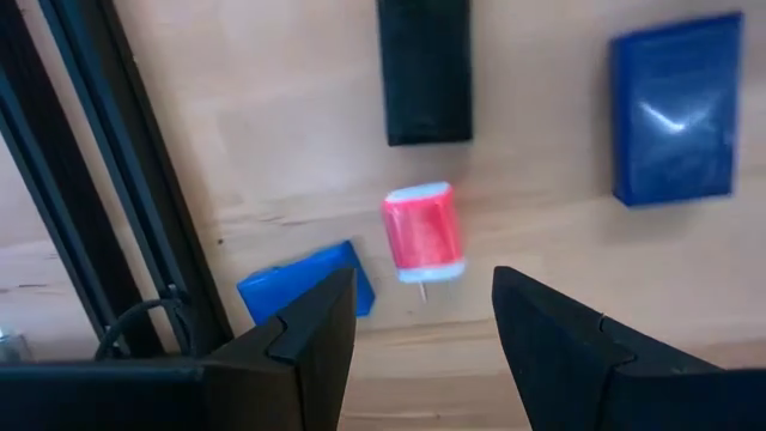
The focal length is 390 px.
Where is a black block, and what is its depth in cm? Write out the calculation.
Pixel: (425, 72)
Opposite edges: (382, 73), (470, 70)
Size in the image = sqrt((470 - 382)^2 + (73 - 70)^2) = 88 px
Actual size ≈ 3.3 cm
Depth = focal length * actual size / size in the image = 390 * 3.3 / 88 = 14.6 cm
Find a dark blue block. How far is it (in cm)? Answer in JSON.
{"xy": [674, 108], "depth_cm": 13.1}
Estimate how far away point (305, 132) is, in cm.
17.7
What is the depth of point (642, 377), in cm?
5.0
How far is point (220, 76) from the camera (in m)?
0.178
